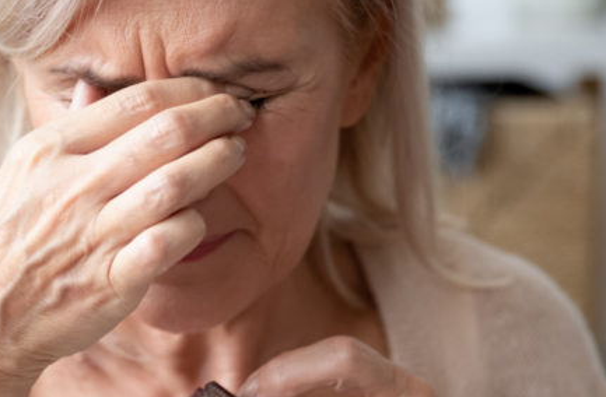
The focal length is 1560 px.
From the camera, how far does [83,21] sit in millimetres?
1015

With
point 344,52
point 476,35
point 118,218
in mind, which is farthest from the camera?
point 476,35

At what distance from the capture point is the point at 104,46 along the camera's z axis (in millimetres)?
1013

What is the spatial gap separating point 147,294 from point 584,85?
1516 mm

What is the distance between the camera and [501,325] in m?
1.35

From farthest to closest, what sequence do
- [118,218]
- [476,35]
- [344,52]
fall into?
[476,35] > [344,52] > [118,218]

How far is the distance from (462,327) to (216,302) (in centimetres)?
31

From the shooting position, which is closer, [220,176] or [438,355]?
[220,176]

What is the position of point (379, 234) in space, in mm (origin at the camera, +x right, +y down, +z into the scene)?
(66, 31, 1372)

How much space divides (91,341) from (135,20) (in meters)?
0.21

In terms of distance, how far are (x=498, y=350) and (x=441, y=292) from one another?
0.07 meters

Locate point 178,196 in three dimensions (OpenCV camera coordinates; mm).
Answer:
(-74, -1, 933)

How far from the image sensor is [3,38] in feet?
3.51

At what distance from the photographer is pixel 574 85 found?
2.59 m

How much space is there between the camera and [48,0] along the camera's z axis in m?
1.02

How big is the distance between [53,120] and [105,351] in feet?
1.06

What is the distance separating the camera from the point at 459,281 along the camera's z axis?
1.35 metres

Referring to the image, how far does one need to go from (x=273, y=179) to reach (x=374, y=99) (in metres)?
0.23

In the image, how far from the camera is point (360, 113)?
49.8 inches

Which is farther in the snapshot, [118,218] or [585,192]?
[585,192]

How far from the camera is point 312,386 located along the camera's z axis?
1.08 m

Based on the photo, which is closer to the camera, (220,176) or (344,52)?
(220,176)

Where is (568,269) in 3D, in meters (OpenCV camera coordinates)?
(0.39, 0.11, 2.36)
